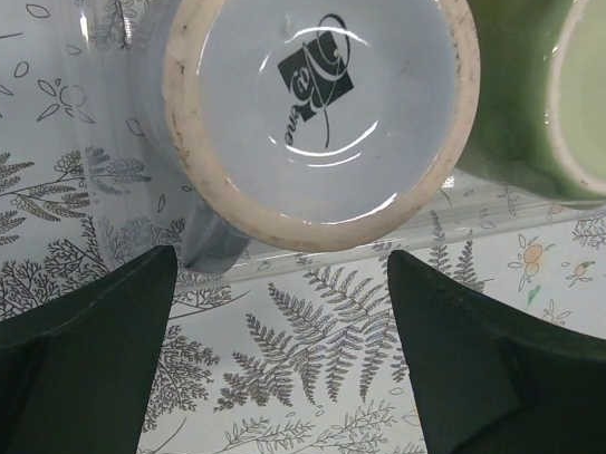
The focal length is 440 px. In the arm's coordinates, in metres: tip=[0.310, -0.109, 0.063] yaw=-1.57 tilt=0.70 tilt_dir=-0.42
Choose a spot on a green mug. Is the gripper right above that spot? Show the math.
Green mug: pixel (559, 2)
Spot straight below the gripper: (248, 221)
Gap right in the picture ≈ 0.055 m
Gap up in the picture ≈ 0.076 m
Picture right, in the arm's axes = (cos(yaw), sin(yaw)) = (cos(-1.57), sin(-1.57)) = (0.001, -1.000)
Picture up, in the arm's axes = (-sin(yaw), cos(yaw)) = (1.000, 0.001)
Move = gap right × picture right + gap up × picture up = 0.055 × (0.001, -1.000) + 0.076 × (1.000, 0.001) = (0.076, -0.055) m
Goal = tip + move = (0.310, -0.109) + (0.076, -0.055) = (0.386, -0.164) m
Length of the move = √(0.076² + (-0.055)²) = 0.094 m
Lined up (within 0.02 m)? 0.094 ≥ 0.02, so no
